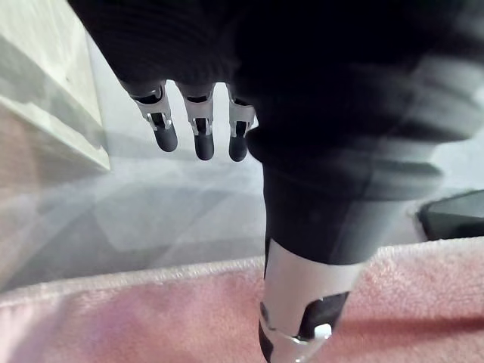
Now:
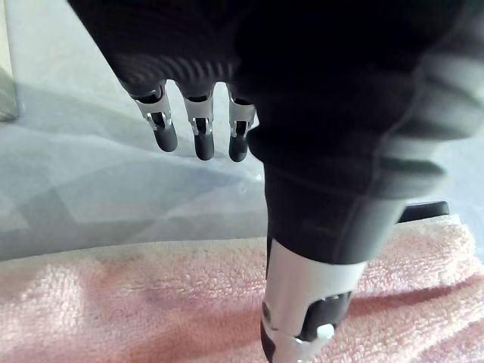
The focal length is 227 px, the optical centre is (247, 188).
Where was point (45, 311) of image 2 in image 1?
out of view
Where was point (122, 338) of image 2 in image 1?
out of view
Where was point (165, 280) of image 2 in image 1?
hidden
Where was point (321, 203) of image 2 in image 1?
on the gripper
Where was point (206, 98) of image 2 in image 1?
on the gripper
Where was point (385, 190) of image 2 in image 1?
on the gripper
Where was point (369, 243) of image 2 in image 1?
on the gripper
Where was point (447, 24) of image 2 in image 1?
on the gripper
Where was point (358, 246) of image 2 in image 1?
on the gripper
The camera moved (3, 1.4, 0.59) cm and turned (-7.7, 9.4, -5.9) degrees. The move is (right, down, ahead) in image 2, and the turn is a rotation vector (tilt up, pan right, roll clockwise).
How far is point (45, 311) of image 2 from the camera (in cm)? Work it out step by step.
Match in image 1: out of view, so can't triangulate
Depth by eye ≈ 10.7 cm
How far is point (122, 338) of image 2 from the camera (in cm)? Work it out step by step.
Match in image 1: out of view, so can't triangulate
Depth by eye ≈ 11.4 cm
